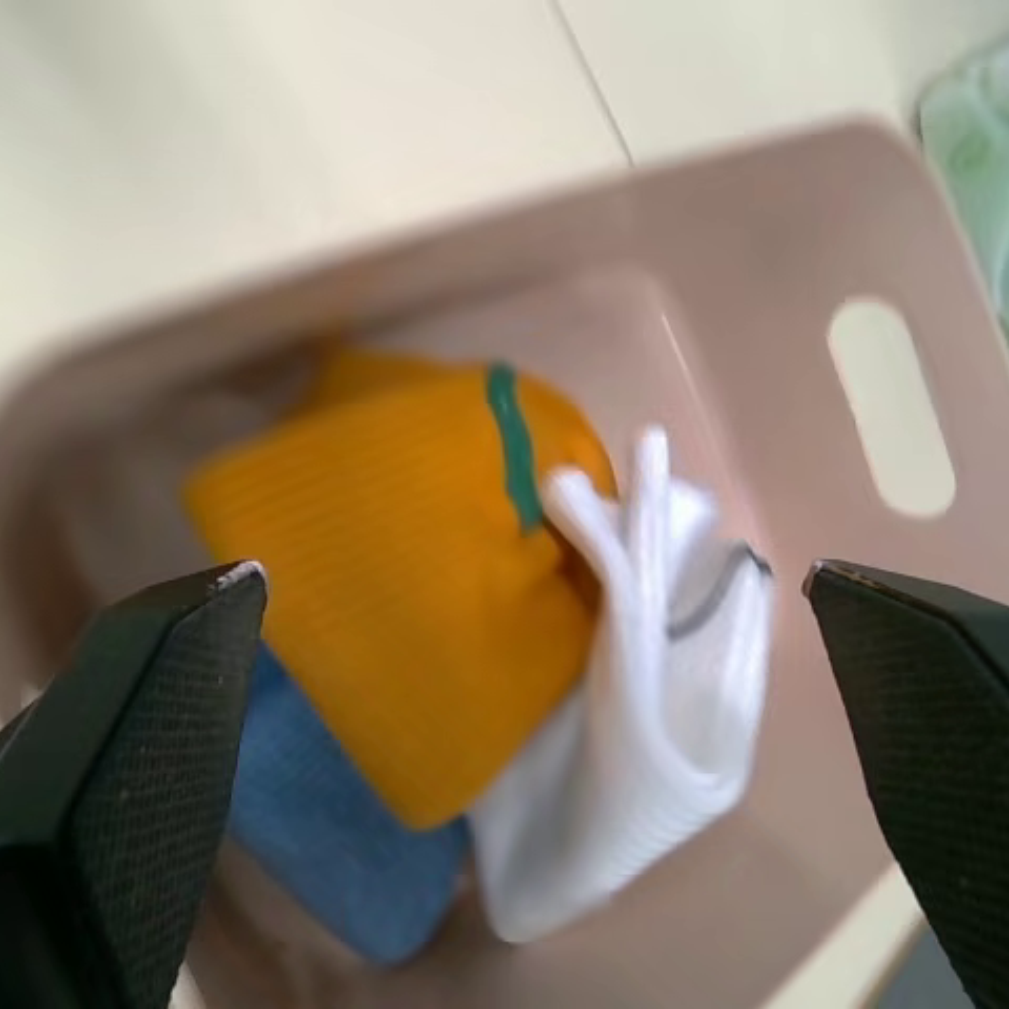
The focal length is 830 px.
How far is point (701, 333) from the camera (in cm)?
28.4
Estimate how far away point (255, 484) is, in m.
0.142
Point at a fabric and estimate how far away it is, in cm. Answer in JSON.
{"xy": [640, 762], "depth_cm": 16.3}
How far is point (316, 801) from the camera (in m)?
0.146
